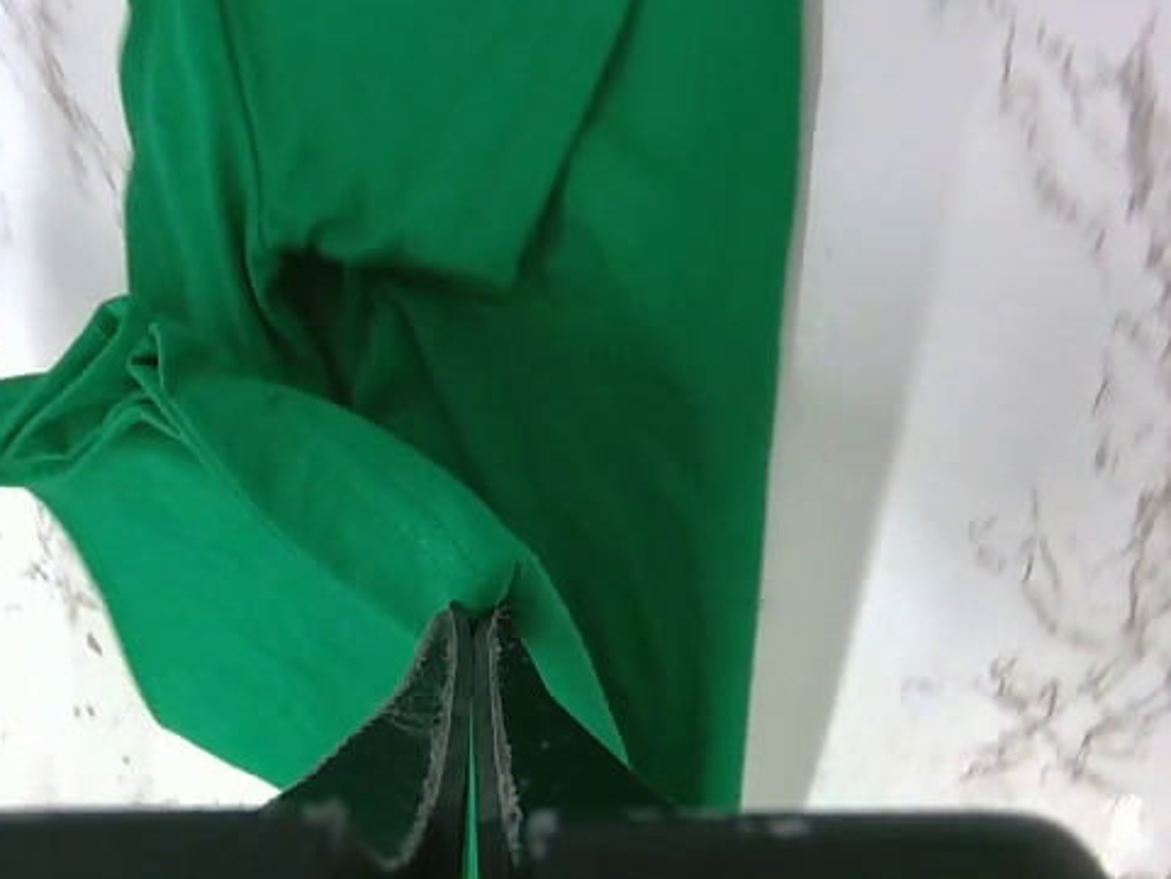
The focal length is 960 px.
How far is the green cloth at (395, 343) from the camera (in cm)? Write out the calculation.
Actual size ~ 16.3 cm
Edges: (88, 328), (776, 363)
Size in pixels = sqrt((776 - 88)**2 + (363 - 328)**2) = 689 px
Distance = focal length * actual size / size in pixels = 960 * 16.3 / 689 = 22.7 cm
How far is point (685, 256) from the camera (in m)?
0.214
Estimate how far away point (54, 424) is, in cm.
24.3
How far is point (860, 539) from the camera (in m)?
0.212
